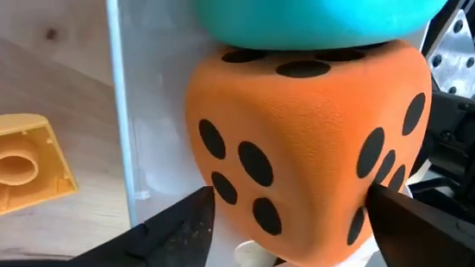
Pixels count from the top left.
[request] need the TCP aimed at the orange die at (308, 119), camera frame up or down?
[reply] up
